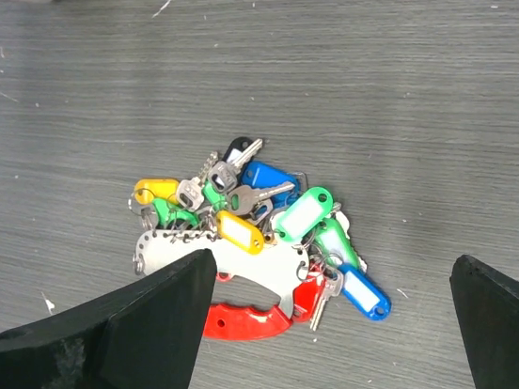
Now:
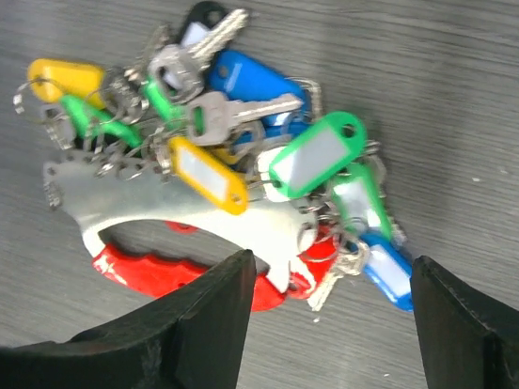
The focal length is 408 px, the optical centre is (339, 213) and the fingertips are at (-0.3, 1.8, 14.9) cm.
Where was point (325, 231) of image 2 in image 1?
[315, 267]
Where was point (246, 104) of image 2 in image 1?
[263, 190]
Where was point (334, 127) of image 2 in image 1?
[313, 196]
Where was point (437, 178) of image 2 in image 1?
[381, 223]
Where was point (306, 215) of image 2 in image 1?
[302, 255]
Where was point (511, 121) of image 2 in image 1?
[417, 182]
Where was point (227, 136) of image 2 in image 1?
[251, 209]
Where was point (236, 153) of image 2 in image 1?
[257, 219]
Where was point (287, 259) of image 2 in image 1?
[291, 291]
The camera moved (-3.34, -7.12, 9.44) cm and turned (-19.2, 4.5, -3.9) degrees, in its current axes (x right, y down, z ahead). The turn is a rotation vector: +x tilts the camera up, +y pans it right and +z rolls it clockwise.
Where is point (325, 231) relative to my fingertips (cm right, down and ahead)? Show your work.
Match in image 1: (315, 267)
Lens distortion: small
Corrected for the turn = (315, 267) rotated by (19.2, -4.5, 3.9) degrees = (283, 126)
Disparity in y = 126 - 231 = -105 px
Pixels from centre = 126 - 213 = -87 px
Depth = (focal length × move down - pixels from centre × move ahead) / disparity = (408 × (-7.12) - (-87) × 9.44) / (-105) = (-2904.96 - (-821.28)) / (-105) = -2083.68 / (-105) = 19.8 cm
Right of the camera = (x - centre x) × depth / focal length = (325 - 339) × 19.8 / 408 = -0.7 cm
Down from the camera = (y - centre y) × depth / focal length = (231 - 213) × 19.8 / 408 = 0.9 cm
From the fingertips = (right, down, depth) - fingertips = (-0.7, 0.9, 19.8) - (-0.3, 1.8, 14.9) = (-0.4, -0.9, 4.9) cm
Between the fingers? no
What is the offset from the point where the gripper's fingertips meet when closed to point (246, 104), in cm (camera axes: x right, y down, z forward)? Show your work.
Match in image 1: (263, 190)
Lens distortion: small
Corrected for the turn = (263, 190) rotated by (19.2, -4.5, 3.9) degrees = (228, 36)
Disparity in y = 36 - 104 = -68 px
Pixels from centre = 36 - 213 = -177 px
Depth = (focal length × move down - pixels from centre × move ahead) / disparity = (408 × (-7.12) - (-177) × 9.44) / (-68) = (-2904.96 - (-1670.88)) / (-68) = -1234.08 / (-68) = 18.1 cm
Right of the camera = (x - centre x) × depth / focal length = (246 - 339) × 18.1 / 408 = -4.1 cm
Down from the camera = (y - centre y) × depth / focal length = (104 - 213) × 18.1 / 408 = -4.8 cm
From the fingertips = (right, down, depth) - fingertips = (-4.1, -4.8, 18.1) - (-0.3, 1.8, 14.9) = (-3.8, -6.6, 3.2) cm
Between the fingers? no
